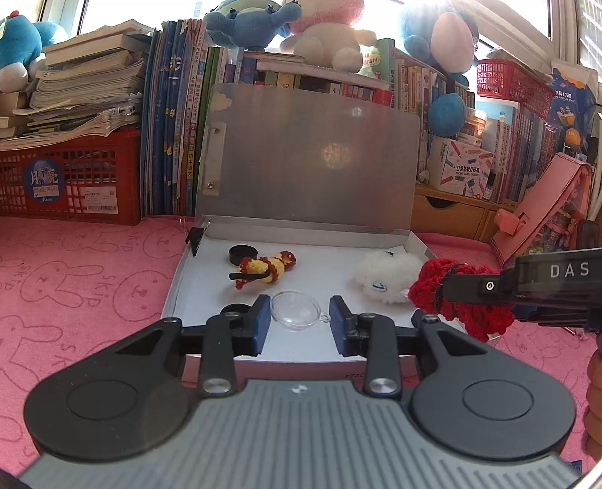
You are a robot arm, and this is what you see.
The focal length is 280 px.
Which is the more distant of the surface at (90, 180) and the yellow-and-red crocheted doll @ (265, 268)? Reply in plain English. The surface at (90, 180) is deeper.
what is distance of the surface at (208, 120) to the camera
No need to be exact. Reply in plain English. 34 centimetres, roughly.
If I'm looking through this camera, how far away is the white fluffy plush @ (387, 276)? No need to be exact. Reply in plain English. Its depth is about 28 centimetres.
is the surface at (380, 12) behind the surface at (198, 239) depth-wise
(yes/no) yes
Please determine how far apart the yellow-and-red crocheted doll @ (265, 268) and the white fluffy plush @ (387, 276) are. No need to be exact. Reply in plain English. My estimate is 13 centimetres.
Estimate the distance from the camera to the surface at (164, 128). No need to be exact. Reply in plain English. It's 34 centimetres away.
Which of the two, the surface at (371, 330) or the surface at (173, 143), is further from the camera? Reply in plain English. The surface at (173, 143).
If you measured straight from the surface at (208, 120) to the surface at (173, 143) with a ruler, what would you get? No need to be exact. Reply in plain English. Approximately 6 centimetres.
